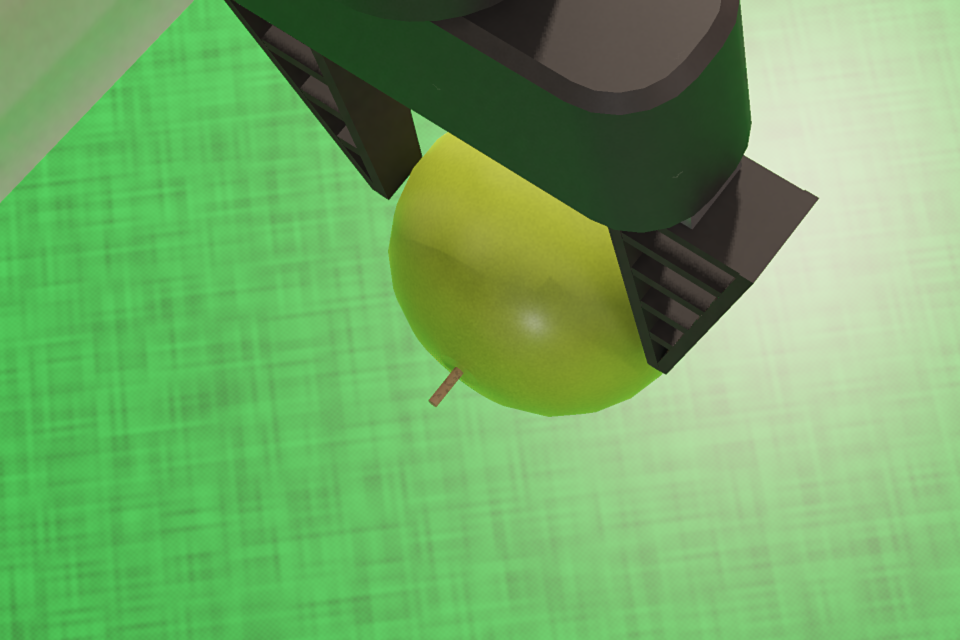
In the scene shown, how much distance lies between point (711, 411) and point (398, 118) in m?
0.222

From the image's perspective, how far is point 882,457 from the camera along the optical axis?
2.594 ft

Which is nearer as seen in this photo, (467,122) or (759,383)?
(467,122)

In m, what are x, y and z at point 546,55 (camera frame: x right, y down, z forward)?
(0.012, -0.046, 0.466)

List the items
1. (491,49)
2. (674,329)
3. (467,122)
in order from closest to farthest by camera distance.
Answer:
(491,49)
(467,122)
(674,329)

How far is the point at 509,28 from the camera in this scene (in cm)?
46.9

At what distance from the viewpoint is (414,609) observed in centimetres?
77.1

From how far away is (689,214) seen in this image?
19.72 inches

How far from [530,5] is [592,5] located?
11mm

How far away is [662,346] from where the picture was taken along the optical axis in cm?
59.2

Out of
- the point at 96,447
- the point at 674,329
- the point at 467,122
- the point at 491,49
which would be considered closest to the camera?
the point at 491,49

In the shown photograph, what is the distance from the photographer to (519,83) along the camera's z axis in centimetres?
47.1

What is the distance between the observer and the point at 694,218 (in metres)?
0.508

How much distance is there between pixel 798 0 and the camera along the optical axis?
0.868 meters

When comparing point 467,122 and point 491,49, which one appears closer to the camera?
point 491,49

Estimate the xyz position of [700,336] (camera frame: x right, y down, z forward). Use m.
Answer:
(0.046, 0.003, 0.556)

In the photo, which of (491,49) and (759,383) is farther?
(759,383)

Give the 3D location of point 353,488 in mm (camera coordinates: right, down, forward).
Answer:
(-38, 50, 790)

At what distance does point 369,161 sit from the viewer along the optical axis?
2.002 ft

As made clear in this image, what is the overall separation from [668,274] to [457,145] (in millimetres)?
81

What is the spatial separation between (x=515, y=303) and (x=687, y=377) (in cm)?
22.3

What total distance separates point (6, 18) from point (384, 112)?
0.333m

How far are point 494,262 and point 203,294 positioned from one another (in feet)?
0.816
